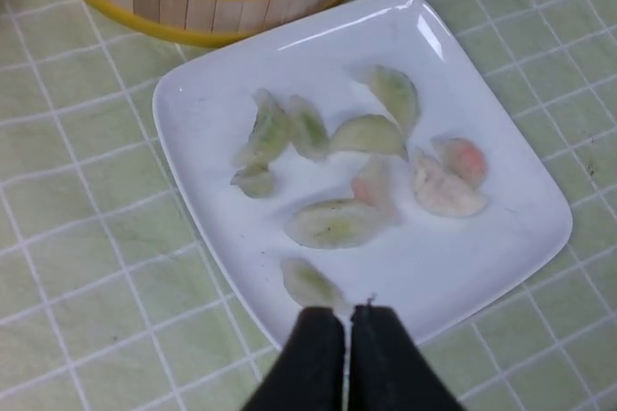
Question: With the camera turning leftward, would whatever is at the centre of the current view leave the shot earlier or later than the steamer basket @ <197, 9>?
Answer: earlier

Question: Would making a life-size cutout of the plate @ <440, 265> as large as the white dumpling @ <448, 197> really is require scaling it up?
Answer: no

Question: On a crowded shelf, which would be easier to squeeze into a gap, the plate @ <440, 265> or the white dumpling?
Answer: the white dumpling

